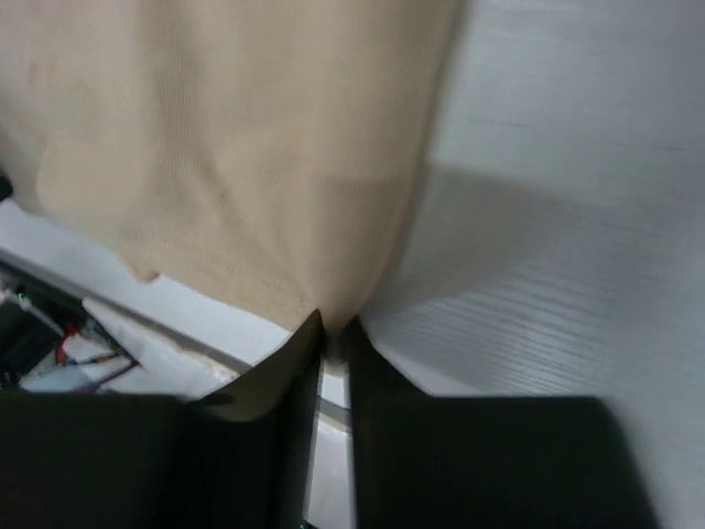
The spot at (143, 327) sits 30 centimeters from the camera.
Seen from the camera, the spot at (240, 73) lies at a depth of 10 centimeters.
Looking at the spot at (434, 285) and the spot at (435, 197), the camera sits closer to the spot at (435, 197).
